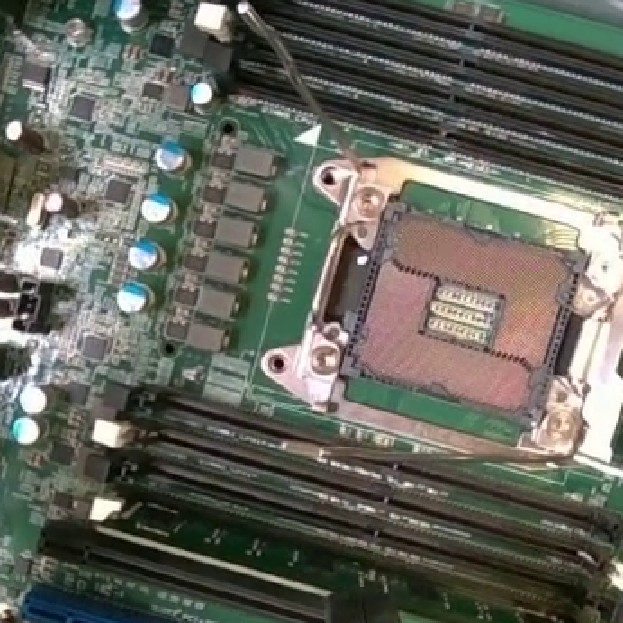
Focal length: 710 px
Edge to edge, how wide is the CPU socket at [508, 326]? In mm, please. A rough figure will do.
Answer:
Around 85 millimetres.
